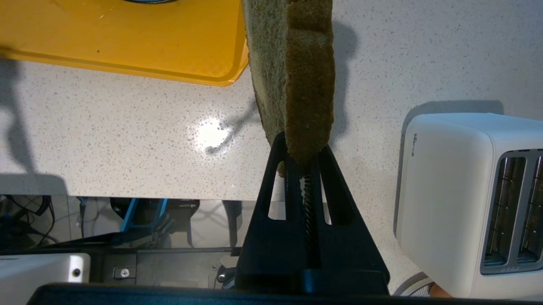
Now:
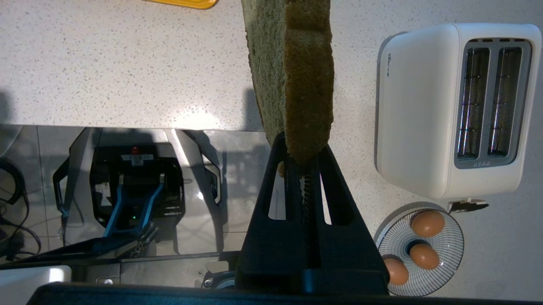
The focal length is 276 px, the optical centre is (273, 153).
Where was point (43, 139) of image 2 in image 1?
hidden
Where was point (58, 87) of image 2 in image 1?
[83, 160]
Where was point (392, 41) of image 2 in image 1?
[419, 119]
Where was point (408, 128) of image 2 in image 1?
[432, 218]
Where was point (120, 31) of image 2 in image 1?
[142, 108]
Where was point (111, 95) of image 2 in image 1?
[133, 168]
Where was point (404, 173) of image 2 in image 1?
[425, 260]
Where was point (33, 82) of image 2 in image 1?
[60, 156]
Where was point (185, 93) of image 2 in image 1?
[205, 166]
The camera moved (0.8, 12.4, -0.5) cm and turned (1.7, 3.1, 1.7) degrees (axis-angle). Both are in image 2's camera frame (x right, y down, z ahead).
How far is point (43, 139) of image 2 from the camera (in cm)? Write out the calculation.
Same point in image 1: hidden, so can't triangulate
Depth by eye ≈ 113.6 cm
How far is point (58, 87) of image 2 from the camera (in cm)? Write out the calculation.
Same point in image 1: (83, 160)
Lens distortion: small
Corrected for the turn = (83, 160) rotated by (-1.7, -3.1, -1.7) degrees = (60, 175)
Shift in y = 175 − 87 = 88 px
Pixels from centre = 175 − 153 = 22 px
Depth = (focal length × move down − pixels from centre × move ahead) ÷ shift = (276 × 12.4 − 22 × (-0.5)) ÷ 88 = (3422.4 − (-11)) ÷ 88 = 3433.4 ÷ 88 = 39.0 cm
